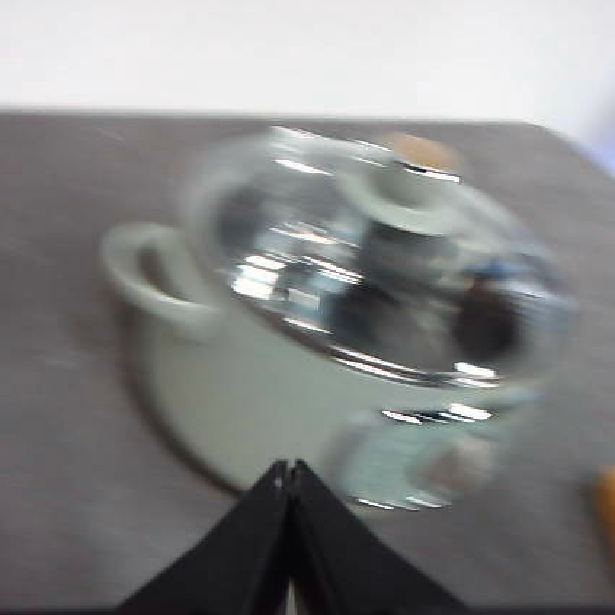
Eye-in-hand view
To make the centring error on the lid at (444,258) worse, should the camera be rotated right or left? left
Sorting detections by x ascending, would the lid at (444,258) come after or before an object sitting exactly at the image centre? after
